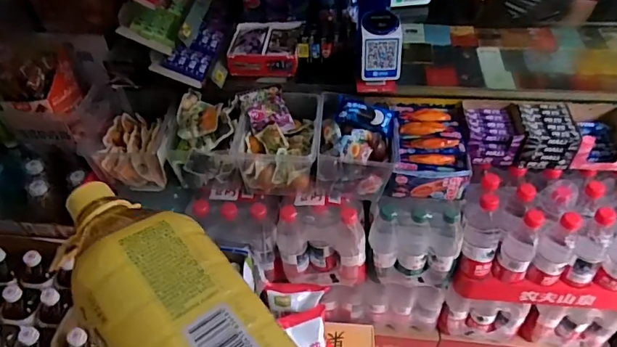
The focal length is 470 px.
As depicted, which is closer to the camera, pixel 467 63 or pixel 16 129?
pixel 16 129

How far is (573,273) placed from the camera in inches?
36.87

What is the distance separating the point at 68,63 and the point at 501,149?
0.903 meters

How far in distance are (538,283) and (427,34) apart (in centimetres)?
68.4

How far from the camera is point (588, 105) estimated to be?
0.967 meters

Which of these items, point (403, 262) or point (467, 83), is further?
point (467, 83)

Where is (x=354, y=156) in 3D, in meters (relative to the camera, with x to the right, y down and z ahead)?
(0.087, -0.032, 0.881)

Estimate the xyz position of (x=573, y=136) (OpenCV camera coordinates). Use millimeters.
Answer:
(503, -71, 887)

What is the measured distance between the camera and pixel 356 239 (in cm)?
92.8

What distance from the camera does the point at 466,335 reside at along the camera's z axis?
116.4 cm

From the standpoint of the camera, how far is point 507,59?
1164mm

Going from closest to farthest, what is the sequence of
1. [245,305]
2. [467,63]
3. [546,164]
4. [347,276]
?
[245,305] < [546,164] < [347,276] < [467,63]

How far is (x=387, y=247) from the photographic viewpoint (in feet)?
3.141

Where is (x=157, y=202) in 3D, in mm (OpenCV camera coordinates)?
(-325, 63, 1009)

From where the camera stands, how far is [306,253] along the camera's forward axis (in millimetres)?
1012

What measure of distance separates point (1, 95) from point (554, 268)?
1.155 m

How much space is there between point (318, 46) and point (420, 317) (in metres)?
0.696

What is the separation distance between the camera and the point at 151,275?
25.2 cm

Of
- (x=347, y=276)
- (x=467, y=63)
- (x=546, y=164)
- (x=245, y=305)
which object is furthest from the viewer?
(x=467, y=63)

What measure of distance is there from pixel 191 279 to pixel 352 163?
653 mm

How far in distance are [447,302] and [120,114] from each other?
0.874 metres

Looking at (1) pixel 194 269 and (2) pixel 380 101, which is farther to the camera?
(2) pixel 380 101

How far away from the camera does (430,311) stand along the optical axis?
1.139m
